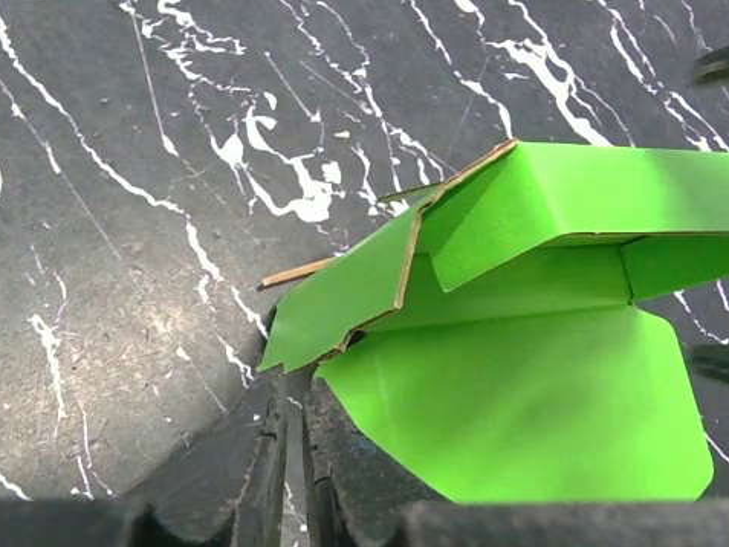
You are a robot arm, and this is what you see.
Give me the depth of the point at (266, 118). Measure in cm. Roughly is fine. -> 21
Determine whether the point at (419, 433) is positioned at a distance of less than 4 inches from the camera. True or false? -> False
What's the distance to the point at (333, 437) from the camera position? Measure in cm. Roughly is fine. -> 10
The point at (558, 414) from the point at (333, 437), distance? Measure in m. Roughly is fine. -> 0.15
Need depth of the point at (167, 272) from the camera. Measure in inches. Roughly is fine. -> 7
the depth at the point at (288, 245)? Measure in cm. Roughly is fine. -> 20
